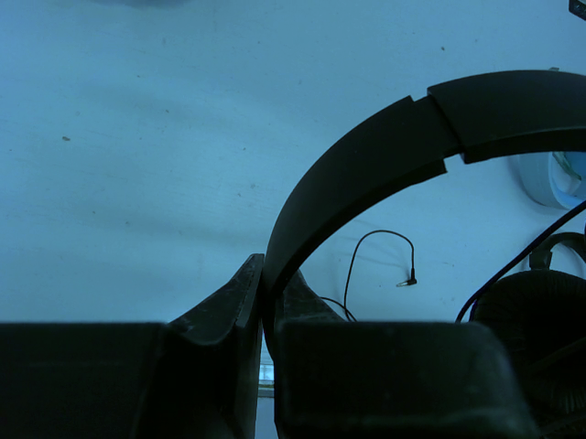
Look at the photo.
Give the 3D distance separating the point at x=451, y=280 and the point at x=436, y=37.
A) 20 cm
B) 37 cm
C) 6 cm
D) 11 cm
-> B
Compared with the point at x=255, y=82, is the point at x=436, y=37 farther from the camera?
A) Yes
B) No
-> A
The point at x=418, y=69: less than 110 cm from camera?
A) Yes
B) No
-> A
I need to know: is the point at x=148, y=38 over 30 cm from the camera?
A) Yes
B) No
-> A
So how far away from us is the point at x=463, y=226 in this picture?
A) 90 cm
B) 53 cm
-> B
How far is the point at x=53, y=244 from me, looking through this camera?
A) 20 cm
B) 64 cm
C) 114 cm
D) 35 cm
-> D
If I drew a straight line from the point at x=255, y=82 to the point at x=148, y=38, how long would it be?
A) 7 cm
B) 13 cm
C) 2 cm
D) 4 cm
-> B
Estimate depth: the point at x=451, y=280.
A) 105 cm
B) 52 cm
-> B
